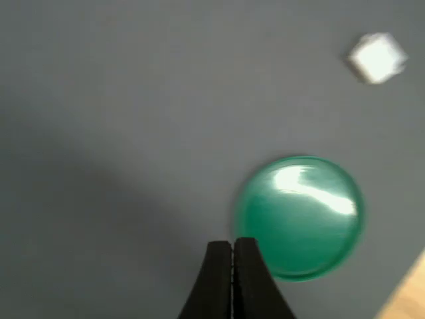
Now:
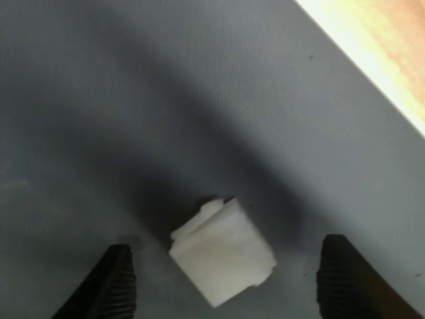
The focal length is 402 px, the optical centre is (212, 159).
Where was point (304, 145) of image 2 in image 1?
[407, 9]
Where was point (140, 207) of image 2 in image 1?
[336, 49]
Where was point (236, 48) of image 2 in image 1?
out of view
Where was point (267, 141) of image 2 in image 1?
[390, 10]
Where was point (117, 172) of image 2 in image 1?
[324, 34]
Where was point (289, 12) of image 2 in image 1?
out of view
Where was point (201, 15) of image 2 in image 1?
out of view
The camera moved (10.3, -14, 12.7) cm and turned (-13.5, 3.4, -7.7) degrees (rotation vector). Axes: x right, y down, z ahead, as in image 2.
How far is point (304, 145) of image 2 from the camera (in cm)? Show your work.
Same point in image 1: (407, 9)
Lens distortion: small
With the camera's turn undone = (407, 9) rotated by (13.5, -3.4, 7.7) degrees = (425, -74)
Disparity in y = -74 - 145 = -219 px
Pixels from centre = -74 - 159 = -233 px
Depth = (focal length * move down - pixels from centre * move ahead) / disparity = (402 * (-14) - (-233) * 12.7) / (-219) = (-5628 - (-2959.1)) / (-219) = -2668.9 / (-219) = 12.2 cm
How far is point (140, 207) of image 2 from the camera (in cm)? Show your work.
Same point in image 1: (336, 49)
Lens distortion: small
With the camera's turn undone = (336, 49) rotated by (13.5, -3.4, 7.7) degrees = (342, -40)
Disparity in y = -40 - 207 = -247 px
Pixels from centre = -40 - 159 = -199 px
Depth = (focal length * move down - pixels from centre * move ahead) / disparity = (402 * (-14) - (-199) * 12.7) / (-247) = (-5628 - (-2527.3)) / (-247) = -3100.7 / (-247) = 12.6 cm
